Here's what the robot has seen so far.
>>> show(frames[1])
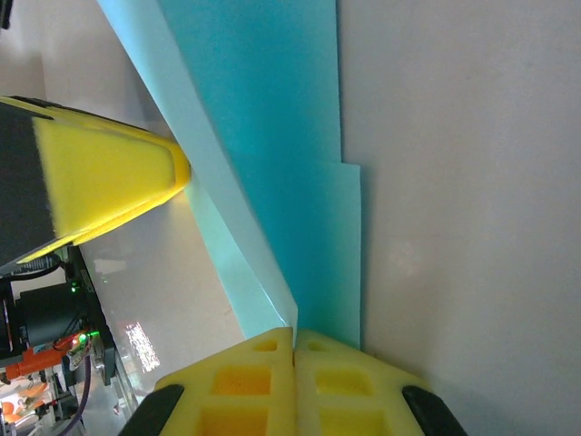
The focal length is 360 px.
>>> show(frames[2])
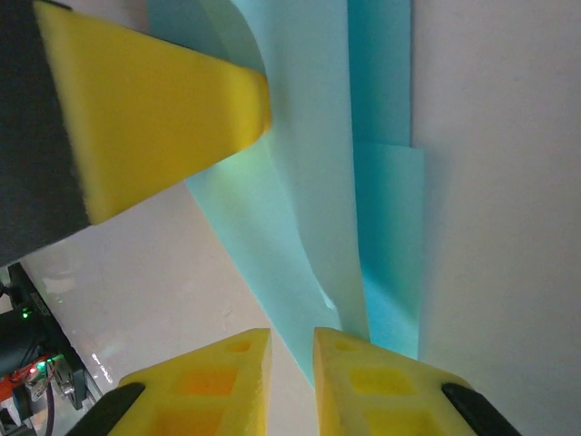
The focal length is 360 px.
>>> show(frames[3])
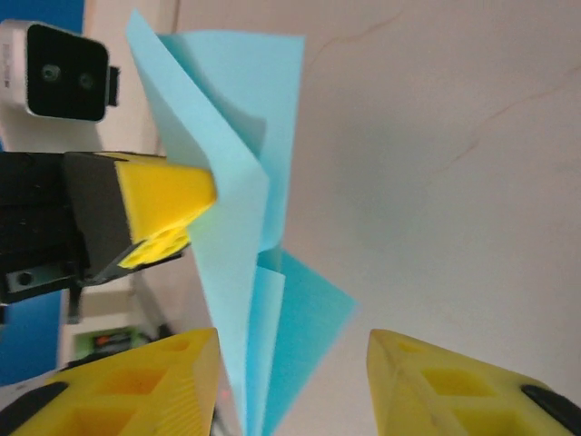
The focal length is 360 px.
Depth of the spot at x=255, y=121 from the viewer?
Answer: The spot at x=255, y=121 sits 5.8 inches from the camera.
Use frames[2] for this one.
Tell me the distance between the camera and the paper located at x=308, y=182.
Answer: The z-distance from the camera to the paper located at x=308, y=182 is 3.6 inches.
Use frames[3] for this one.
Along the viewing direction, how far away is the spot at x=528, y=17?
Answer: The scene depth at the spot at x=528, y=17 is 6.9 inches.
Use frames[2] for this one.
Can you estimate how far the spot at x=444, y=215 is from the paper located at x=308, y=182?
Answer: distance from the paper located at x=308, y=182 to the spot at x=444, y=215 is roughly 1.3 inches
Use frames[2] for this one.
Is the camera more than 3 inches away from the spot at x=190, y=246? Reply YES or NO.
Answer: YES
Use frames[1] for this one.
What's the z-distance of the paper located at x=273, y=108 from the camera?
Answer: The paper located at x=273, y=108 is at a depth of 3.7 inches.
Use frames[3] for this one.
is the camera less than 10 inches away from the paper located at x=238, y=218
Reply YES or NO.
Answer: YES
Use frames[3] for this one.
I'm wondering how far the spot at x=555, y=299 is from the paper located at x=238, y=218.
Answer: The actual distance between the paper located at x=238, y=218 and the spot at x=555, y=299 is close to 5.8 inches.
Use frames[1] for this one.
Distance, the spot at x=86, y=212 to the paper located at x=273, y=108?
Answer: A string stretched from the spot at x=86, y=212 to the paper located at x=273, y=108 would measure 2.5 inches.
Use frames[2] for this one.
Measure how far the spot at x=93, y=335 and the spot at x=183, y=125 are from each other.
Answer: The distance of the spot at x=93, y=335 from the spot at x=183, y=125 is about 10.9 inches.
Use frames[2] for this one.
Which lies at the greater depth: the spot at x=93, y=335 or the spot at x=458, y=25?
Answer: Of the two, the spot at x=93, y=335 and the spot at x=458, y=25, the farther is the spot at x=93, y=335.
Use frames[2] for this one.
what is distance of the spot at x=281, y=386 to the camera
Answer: The spot at x=281, y=386 is at a depth of 5.0 inches.
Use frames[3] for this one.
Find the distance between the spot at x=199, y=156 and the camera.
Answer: From where the picture was taken, the spot at x=199, y=156 is about 6.2 inches away.
